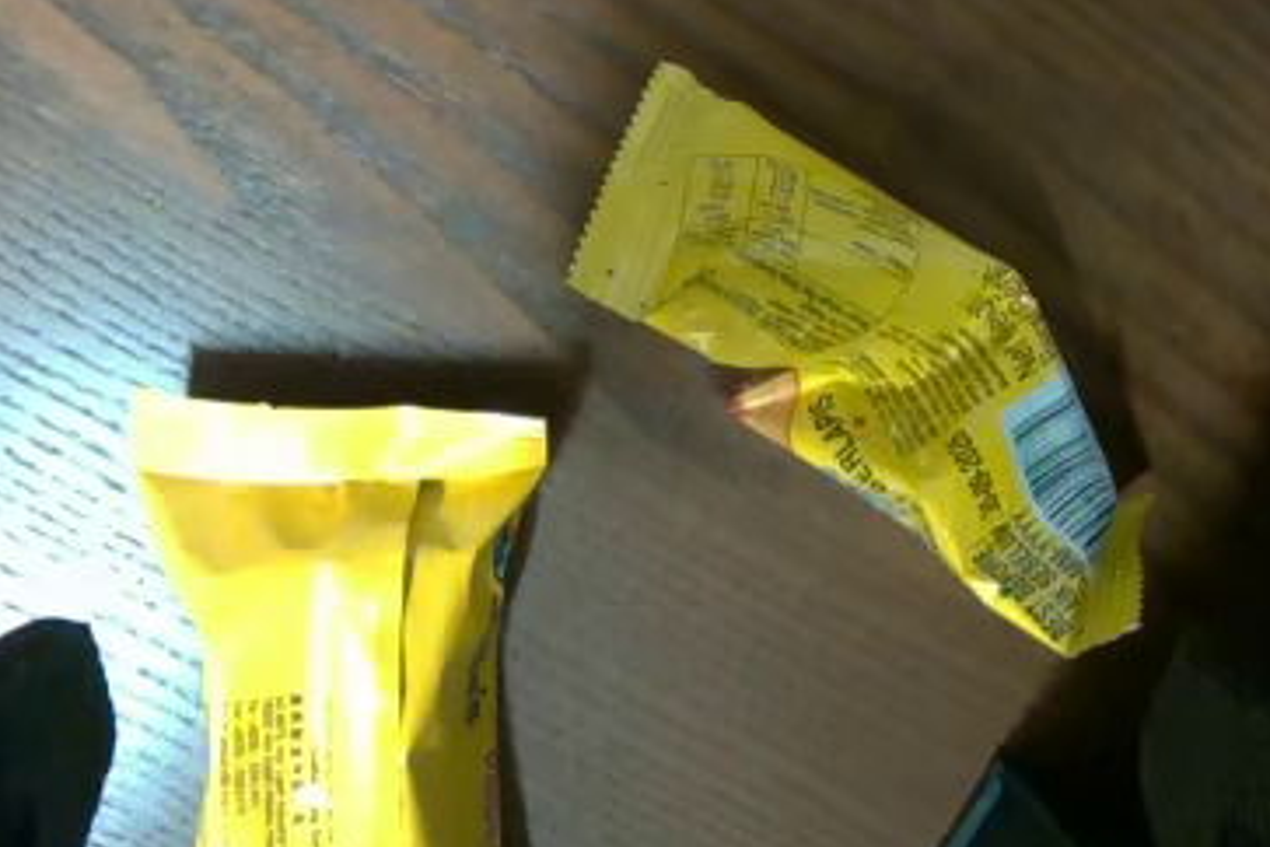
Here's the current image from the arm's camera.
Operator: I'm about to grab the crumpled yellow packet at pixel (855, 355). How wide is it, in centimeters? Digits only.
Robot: 4.3
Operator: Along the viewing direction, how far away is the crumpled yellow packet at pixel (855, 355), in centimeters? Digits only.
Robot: 17.5
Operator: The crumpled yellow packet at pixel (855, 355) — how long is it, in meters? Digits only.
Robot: 0.103
